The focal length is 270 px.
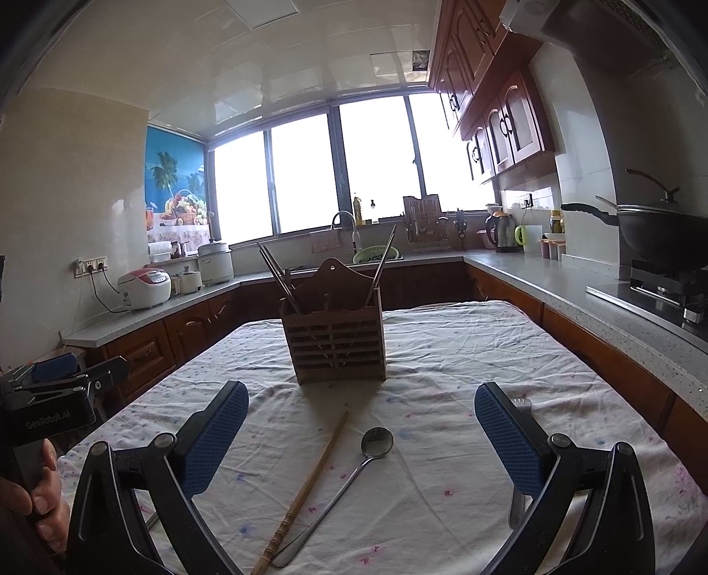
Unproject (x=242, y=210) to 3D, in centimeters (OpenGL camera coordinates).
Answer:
(-110.8, 88.0, -230.8)

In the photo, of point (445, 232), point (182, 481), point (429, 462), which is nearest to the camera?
point (182, 481)

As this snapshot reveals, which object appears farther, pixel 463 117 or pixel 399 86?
pixel 399 86

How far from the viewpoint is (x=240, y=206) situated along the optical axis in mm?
2300

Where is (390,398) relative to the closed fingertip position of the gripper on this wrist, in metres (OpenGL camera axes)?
(0.039, -0.088, -0.213)

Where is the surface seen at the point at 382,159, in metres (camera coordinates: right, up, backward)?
(0.185, 1.196, -2.041)

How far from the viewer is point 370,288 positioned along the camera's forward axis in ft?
1.33

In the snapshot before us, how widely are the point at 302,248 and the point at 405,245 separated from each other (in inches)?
32.08

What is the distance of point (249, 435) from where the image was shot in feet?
0.94

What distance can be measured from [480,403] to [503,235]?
1.58 meters

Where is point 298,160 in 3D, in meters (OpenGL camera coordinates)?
(-0.545, 1.268, -2.141)

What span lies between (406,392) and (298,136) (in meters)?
2.46

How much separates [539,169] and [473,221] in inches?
29.06

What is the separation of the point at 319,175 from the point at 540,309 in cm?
209.4

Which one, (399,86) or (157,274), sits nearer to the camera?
(157,274)

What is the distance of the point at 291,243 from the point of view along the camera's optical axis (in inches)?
84.27

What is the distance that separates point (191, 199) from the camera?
6.559 ft

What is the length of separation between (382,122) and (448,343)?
7.210 ft

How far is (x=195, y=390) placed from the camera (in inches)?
15.56

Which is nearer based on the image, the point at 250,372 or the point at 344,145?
the point at 250,372

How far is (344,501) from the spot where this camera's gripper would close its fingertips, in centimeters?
14.5

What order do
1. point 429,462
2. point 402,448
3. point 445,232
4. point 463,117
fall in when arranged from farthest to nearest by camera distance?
point 445,232
point 463,117
point 402,448
point 429,462

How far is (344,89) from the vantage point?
5.806 ft

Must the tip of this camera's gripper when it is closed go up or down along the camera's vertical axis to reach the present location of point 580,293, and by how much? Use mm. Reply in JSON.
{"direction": "up", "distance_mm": 60}

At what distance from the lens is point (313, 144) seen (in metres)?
2.09

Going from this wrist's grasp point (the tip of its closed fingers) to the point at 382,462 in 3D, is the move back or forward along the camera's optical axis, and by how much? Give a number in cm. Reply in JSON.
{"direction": "forward", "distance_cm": 10.3}

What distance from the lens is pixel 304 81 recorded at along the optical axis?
154.1 cm
